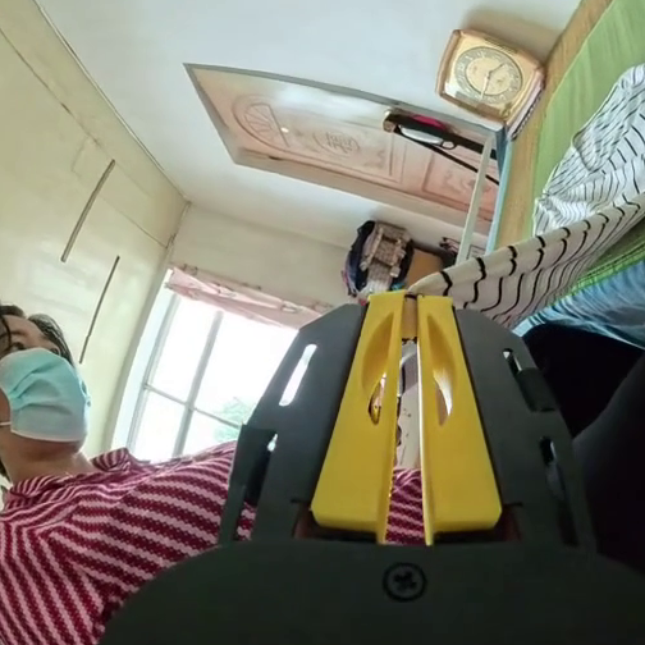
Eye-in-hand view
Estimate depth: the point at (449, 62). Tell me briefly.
I'd estimate 100 cm.
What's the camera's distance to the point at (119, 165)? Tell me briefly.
242 cm or so.
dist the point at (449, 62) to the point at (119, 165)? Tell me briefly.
Roughly 247 cm in a straight line.
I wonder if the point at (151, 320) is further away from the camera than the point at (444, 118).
Yes
